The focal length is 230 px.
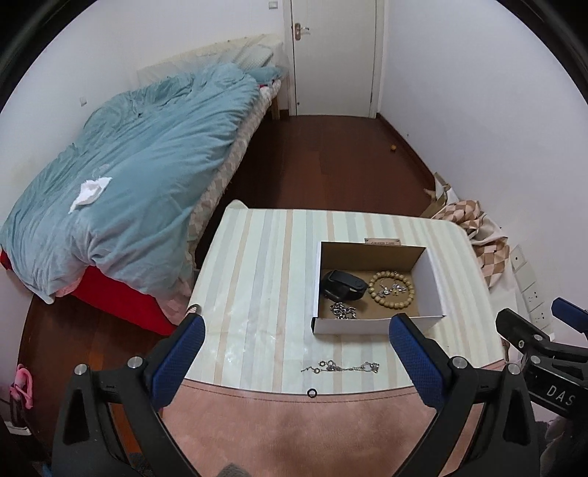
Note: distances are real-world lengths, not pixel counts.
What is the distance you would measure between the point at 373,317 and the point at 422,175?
1.430 metres

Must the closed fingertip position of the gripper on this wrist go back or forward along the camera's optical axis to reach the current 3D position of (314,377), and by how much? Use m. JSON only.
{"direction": "forward", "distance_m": 0.143}

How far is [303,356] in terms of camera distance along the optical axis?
293mm

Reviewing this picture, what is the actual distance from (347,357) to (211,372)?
19.7 centimetres

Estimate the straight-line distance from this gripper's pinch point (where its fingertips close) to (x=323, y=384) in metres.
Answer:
0.206

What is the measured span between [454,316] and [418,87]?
1615mm

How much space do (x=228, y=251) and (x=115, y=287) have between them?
30.8 centimetres

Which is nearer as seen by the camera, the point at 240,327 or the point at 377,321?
the point at 377,321

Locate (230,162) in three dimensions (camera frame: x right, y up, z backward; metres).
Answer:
(-0.204, 0.274, -0.657)

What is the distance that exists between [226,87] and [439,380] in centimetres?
136.7

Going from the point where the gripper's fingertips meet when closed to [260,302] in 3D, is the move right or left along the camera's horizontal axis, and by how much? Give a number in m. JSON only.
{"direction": "left", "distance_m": 0.056}

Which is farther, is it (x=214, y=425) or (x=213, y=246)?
(x=213, y=246)

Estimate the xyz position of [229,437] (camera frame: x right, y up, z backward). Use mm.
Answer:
(-88, -255, -216)

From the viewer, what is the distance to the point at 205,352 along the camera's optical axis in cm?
29.5

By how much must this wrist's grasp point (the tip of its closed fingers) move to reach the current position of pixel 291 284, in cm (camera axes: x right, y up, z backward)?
(-0.6, -2.4, -23.7)

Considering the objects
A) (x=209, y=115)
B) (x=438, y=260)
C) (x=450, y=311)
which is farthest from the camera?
(x=209, y=115)

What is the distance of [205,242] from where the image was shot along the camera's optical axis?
60.3 centimetres

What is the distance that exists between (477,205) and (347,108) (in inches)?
73.28

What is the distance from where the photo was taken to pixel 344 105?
1.972 meters

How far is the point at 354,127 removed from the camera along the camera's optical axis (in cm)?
185.8

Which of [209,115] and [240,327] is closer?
[240,327]

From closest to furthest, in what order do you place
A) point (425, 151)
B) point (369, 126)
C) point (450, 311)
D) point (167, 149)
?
point (450, 311) < point (167, 149) < point (425, 151) < point (369, 126)

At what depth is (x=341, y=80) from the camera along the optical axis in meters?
1.742

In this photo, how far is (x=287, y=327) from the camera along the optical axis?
32.2 cm

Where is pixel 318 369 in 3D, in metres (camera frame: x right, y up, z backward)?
(0.033, -0.168, -0.280)

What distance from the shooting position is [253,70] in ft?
4.458

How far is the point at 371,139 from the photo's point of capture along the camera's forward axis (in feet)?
5.534
